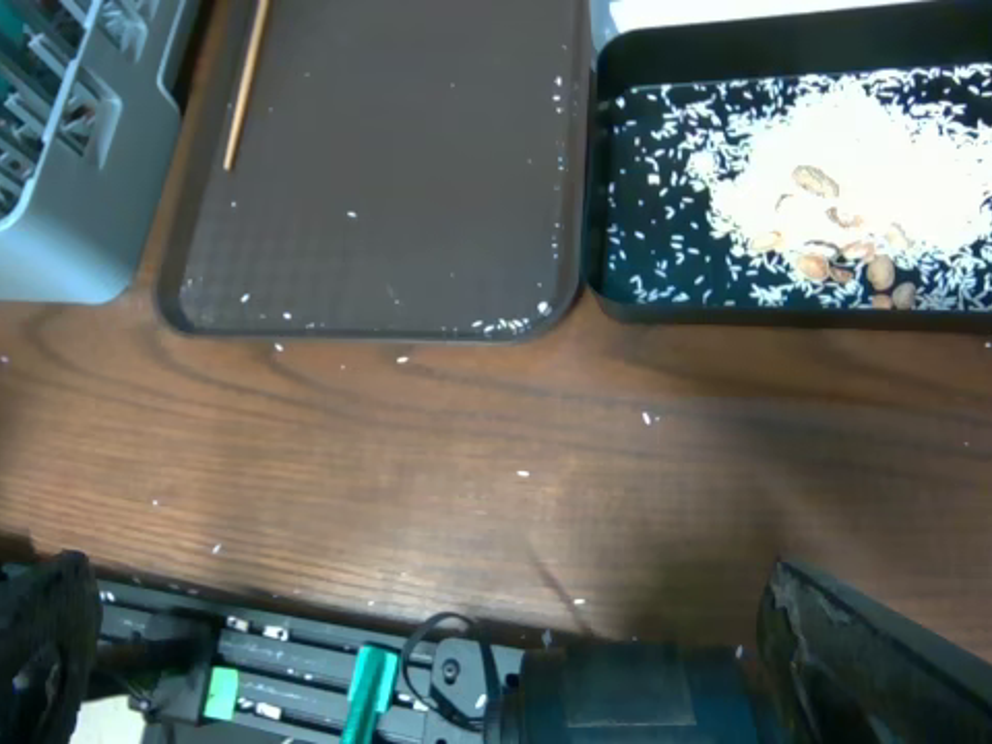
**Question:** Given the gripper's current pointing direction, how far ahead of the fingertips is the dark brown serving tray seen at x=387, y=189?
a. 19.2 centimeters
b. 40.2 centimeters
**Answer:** b

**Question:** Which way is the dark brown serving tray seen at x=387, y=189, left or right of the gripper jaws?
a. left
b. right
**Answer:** a

